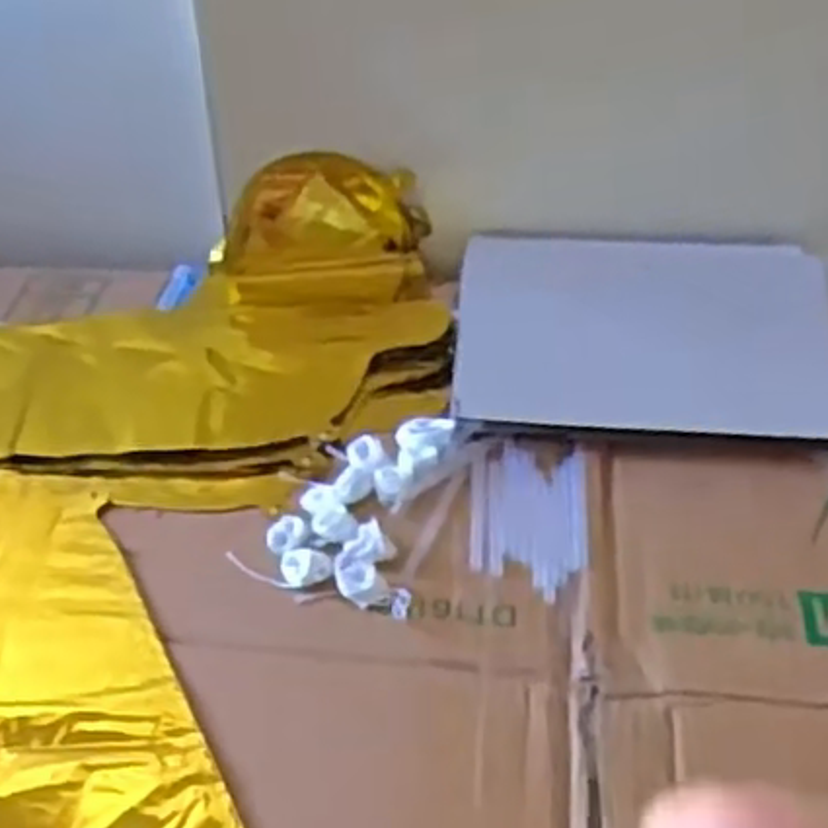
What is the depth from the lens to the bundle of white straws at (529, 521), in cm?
58.7
